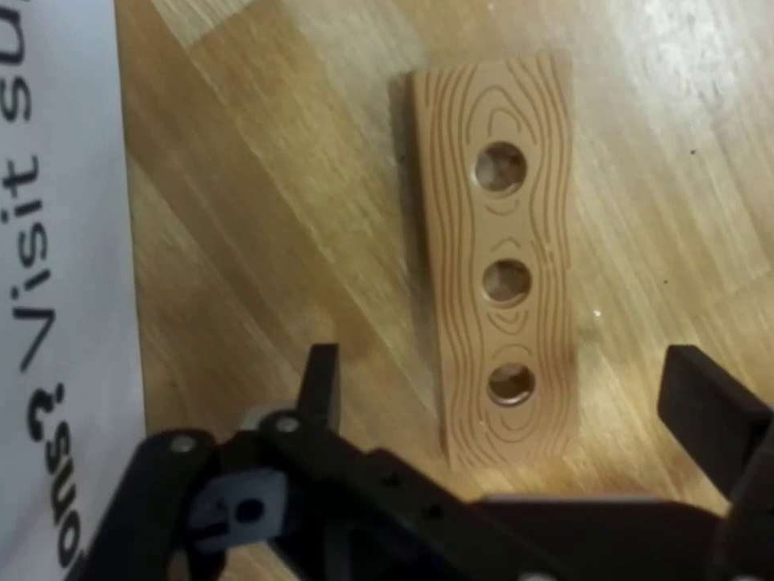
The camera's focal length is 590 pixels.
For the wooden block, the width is 36 mm.
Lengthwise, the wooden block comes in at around 110 mm.
